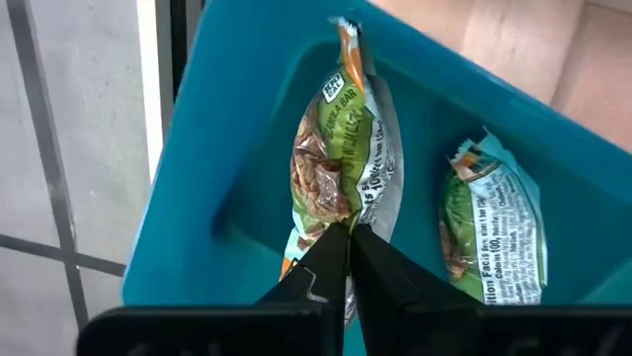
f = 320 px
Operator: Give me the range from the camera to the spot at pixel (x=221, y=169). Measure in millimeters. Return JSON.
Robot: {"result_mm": 150}
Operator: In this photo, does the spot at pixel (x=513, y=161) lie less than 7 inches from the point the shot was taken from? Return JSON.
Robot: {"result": true}
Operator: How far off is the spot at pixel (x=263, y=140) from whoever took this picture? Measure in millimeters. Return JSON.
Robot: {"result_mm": 149}
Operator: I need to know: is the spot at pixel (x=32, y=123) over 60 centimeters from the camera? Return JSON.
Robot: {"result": true}
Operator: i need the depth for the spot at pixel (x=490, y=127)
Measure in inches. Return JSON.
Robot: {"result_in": 5.2}
